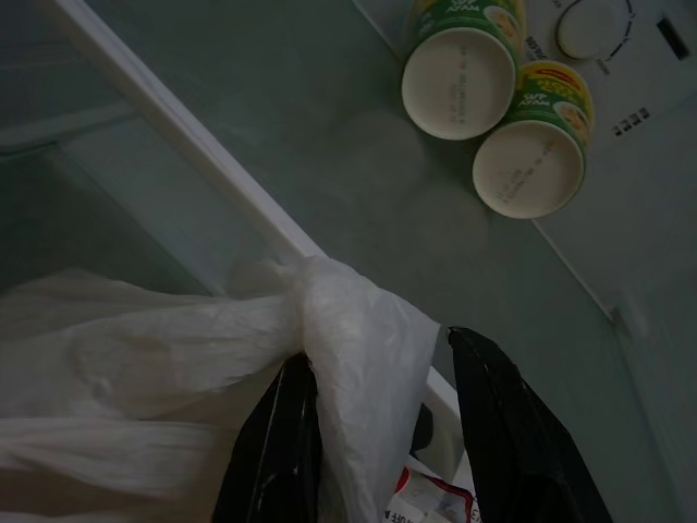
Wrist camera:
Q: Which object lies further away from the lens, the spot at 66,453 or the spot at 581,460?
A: the spot at 66,453
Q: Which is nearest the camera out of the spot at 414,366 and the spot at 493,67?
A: the spot at 414,366
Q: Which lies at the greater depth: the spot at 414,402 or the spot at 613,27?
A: the spot at 613,27
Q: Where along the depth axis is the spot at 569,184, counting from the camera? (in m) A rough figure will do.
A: 0.24 meters
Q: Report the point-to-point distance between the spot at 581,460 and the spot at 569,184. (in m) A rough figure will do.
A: 0.20 meters
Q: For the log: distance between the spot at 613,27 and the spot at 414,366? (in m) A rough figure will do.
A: 0.30 meters
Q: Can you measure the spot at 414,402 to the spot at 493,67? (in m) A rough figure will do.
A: 0.19 meters
